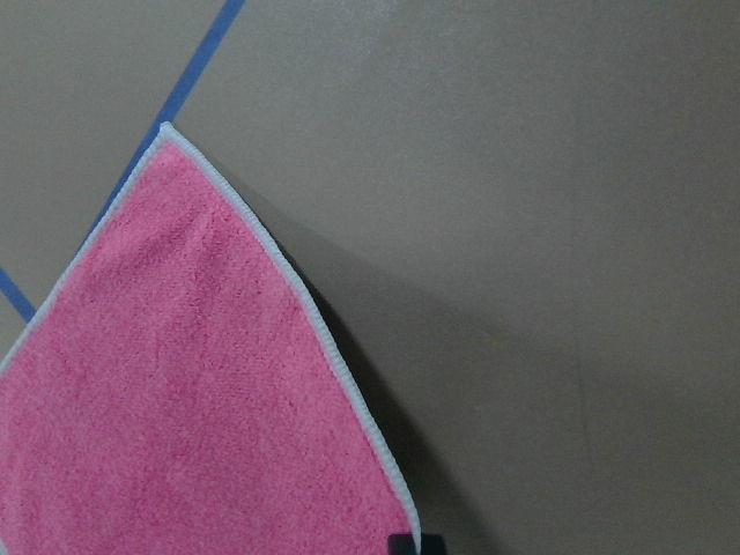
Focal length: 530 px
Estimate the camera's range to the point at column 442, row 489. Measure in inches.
Roughly 8.2 in from the viewpoint.
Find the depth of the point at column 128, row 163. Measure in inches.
About 11.0 in from the camera.
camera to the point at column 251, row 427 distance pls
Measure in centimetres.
I'd say 23.6 cm.
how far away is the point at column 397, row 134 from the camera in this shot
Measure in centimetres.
Approximately 22.4 cm.
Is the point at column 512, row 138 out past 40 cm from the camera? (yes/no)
No.
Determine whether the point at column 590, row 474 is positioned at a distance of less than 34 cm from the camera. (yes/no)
Yes.
